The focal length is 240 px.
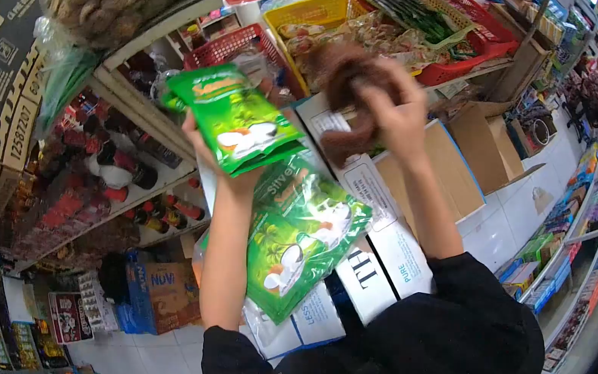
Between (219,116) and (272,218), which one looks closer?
(219,116)

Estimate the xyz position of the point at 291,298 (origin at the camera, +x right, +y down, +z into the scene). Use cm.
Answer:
(-0.8, 14.5, 28.2)

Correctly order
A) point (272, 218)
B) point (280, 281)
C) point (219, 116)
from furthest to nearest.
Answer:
point (272, 218)
point (280, 281)
point (219, 116)

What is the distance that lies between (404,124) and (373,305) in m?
0.256

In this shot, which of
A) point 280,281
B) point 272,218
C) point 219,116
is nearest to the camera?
point 219,116

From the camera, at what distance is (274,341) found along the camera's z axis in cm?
30.0

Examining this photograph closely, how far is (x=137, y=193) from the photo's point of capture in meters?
0.551

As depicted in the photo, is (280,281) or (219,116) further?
(280,281)

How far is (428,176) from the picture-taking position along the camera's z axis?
0.243m

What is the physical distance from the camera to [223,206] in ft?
0.877

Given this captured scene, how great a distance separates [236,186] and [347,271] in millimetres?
198

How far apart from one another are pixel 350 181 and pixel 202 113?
0.781ft

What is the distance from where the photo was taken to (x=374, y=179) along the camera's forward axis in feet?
1.177

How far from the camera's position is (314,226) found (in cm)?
32.6

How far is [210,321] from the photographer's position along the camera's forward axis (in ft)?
0.870

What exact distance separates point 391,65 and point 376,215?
0.718ft

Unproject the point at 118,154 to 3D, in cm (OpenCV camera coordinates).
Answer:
(-44.5, -7.2, 45.1)

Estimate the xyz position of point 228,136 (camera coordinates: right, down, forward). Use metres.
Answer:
(-0.069, -0.049, 0.220)

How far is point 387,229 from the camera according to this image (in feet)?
1.104

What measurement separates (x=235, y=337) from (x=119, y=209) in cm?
55.7

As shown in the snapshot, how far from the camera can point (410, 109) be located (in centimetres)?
20.6

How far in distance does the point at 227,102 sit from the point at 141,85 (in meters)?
0.448
